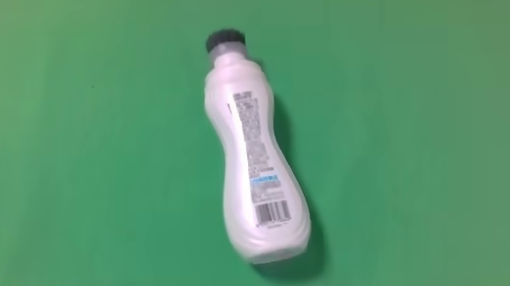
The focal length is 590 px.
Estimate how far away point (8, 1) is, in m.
0.412
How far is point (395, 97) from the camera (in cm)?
39.0
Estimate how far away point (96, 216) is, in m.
0.368
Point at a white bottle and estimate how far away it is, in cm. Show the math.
Location: (267, 211)
Opposite edges: (229, 30), (275, 260)
Size in the image = √((275 - 229)² + (260 - 30)²) = 235 px
Physical size ≈ 14.5 cm
Depth = focal length × physical size / size in the image = 590 × 14.5 / 235 = 36.4 cm
